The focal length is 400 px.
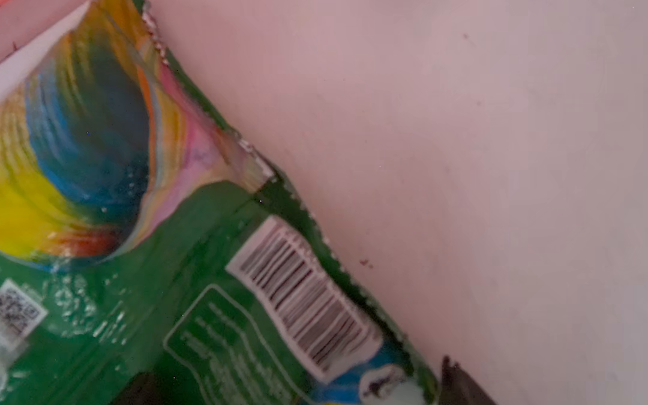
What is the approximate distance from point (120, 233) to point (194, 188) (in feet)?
0.067

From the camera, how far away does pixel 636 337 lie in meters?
0.098

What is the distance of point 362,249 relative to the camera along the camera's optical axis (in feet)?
0.354

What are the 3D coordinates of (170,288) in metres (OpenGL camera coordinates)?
(-0.034, -0.017, -0.088)

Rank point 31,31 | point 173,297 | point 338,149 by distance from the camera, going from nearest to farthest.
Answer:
1. point 173,297
2. point 338,149
3. point 31,31

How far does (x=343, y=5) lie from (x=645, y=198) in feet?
0.276

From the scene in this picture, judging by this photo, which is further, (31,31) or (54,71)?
(31,31)

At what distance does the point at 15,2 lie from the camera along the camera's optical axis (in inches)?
5.42

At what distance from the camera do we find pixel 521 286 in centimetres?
10.2

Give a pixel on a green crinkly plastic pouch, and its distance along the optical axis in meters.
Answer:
[114, 341], 0.090 meters

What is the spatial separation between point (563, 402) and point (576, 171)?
5.0 cm

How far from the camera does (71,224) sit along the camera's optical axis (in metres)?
0.093

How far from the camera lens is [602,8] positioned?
9.8 centimetres

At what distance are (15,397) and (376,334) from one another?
3.22 inches

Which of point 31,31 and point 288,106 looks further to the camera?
point 31,31

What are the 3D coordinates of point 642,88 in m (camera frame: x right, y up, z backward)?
(0.073, 0.025, -0.096)

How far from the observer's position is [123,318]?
9.0 cm

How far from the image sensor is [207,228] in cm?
8.9

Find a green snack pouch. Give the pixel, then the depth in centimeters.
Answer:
[126,305], 9.0 centimeters
